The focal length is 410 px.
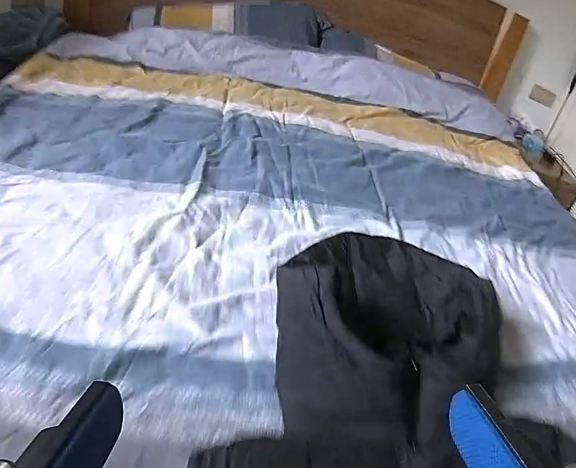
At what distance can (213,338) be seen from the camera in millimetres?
468

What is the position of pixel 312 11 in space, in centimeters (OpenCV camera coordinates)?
(9.1, -83.7, 137.5)

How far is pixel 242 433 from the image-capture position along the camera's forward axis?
15.29 inches

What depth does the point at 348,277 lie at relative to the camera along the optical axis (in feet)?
1.739

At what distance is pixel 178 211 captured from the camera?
0.629 meters

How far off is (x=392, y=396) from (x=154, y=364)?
0.857 ft

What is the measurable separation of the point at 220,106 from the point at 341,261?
60.1 cm

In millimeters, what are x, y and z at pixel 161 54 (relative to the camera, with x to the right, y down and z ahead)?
(-378, -548, 1114)

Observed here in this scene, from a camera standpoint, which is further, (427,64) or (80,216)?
(427,64)

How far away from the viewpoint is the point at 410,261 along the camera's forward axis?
583 mm

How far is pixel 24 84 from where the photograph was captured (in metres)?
0.866

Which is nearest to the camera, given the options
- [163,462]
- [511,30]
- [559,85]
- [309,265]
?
[163,462]

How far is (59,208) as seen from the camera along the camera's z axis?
57.2 centimetres

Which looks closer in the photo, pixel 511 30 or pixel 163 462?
pixel 163 462

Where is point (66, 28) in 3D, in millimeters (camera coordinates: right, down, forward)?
(-781, -753, 1178)

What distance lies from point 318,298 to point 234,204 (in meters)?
0.302

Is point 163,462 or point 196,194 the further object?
point 196,194

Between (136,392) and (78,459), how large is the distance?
13.89 inches

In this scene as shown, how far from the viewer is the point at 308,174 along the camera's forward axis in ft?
2.656

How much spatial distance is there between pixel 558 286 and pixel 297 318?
0.664 meters

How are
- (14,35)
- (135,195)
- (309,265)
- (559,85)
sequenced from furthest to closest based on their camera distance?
1. (559,85)
2. (14,35)
3. (135,195)
4. (309,265)

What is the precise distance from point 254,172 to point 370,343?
1.478ft

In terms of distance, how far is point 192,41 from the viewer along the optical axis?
1.158 meters
